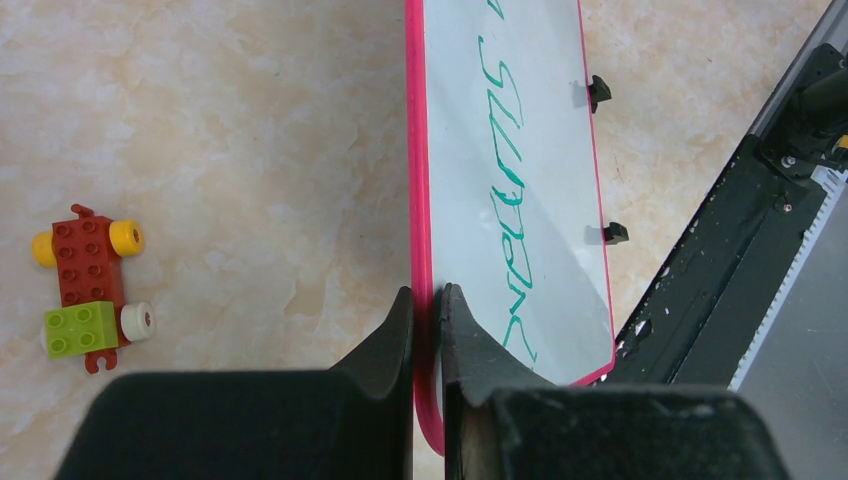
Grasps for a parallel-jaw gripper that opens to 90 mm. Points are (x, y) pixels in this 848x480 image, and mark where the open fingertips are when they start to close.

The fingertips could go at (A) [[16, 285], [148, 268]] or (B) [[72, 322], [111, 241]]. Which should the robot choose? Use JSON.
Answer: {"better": "A", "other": "too_narrow"}

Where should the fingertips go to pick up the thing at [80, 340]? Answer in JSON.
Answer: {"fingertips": [[49, 293], [135, 277]]}

